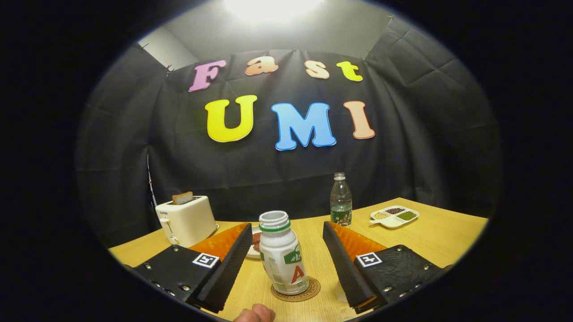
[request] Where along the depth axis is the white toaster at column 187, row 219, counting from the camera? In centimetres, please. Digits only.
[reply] 31.2
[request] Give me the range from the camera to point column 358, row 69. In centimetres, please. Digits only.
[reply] 87.9
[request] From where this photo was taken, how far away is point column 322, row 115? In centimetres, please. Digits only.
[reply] 80.6
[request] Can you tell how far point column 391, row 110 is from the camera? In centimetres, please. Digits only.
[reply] 79.1
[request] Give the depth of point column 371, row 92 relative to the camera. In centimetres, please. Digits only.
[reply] 85.3
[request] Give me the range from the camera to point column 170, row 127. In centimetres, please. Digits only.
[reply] 63.9
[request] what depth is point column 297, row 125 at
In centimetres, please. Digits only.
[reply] 78.2
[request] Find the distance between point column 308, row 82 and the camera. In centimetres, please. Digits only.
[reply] 81.7
